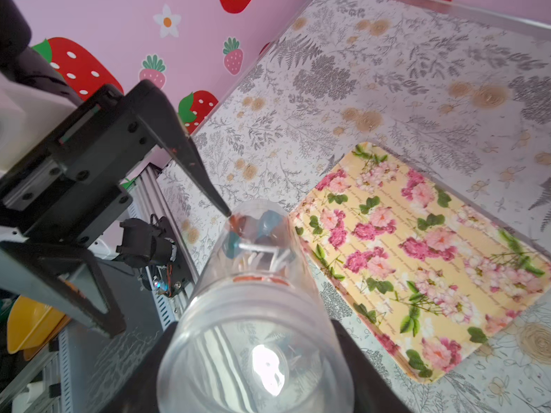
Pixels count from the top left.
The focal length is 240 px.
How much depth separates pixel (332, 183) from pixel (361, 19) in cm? 10.1 cm.
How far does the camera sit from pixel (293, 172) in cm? 51.3 cm.
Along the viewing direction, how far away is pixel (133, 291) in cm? 59.0 cm.
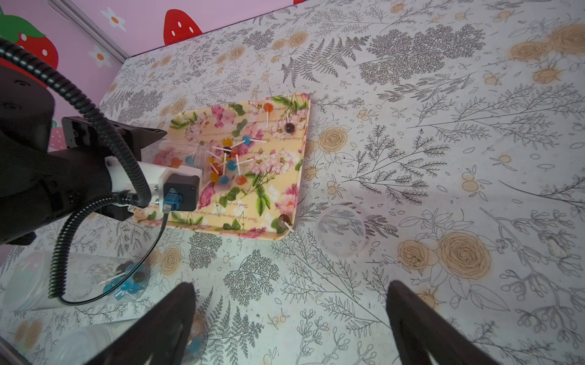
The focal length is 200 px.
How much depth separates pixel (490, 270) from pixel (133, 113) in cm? 34.6 cm.
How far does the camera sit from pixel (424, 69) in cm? 28.2 cm.
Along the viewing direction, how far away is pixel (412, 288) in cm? 19.5 cm.
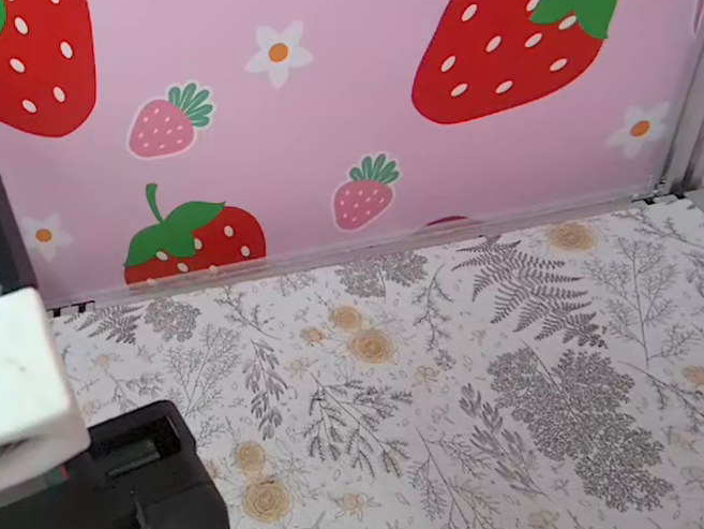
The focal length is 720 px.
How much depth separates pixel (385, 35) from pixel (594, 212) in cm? 13.5 cm.
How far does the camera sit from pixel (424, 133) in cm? 82.5 cm.
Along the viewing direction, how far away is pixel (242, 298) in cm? 77.2 cm.
